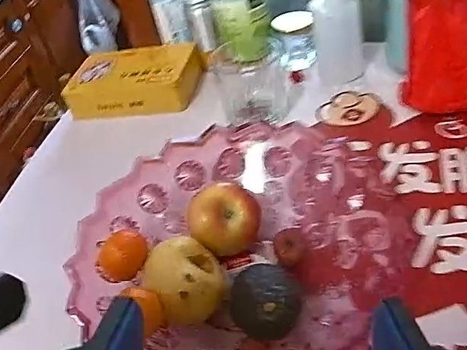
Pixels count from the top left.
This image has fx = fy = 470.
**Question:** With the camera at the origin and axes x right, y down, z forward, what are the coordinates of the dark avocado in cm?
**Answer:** (0.6, 8.0, 31.6)

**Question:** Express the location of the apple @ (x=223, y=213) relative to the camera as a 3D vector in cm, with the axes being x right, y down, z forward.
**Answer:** (-2.8, 2.6, 39.5)

